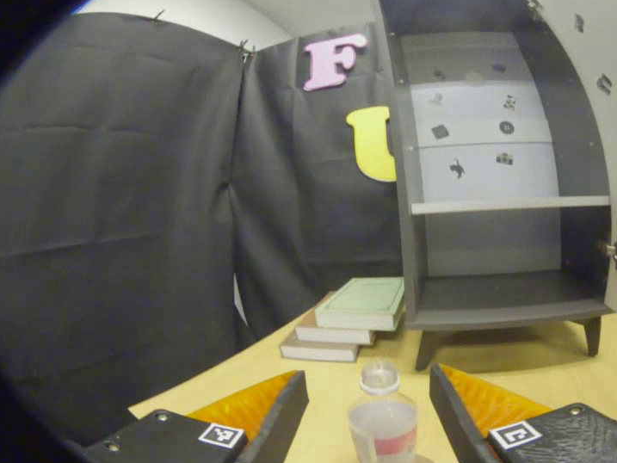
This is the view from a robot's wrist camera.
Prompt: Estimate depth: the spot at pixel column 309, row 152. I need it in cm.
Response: It's 101.3 cm away.

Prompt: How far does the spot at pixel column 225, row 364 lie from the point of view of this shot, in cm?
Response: Depth: 56.7 cm.

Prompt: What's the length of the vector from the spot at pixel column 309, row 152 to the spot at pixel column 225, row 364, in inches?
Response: ~33.4 in

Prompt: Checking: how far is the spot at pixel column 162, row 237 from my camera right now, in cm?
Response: Looks like 87.3 cm.

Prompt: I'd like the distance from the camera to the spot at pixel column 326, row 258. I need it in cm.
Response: Close to 101.5 cm.

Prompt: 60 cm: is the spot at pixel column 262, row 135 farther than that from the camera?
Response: yes

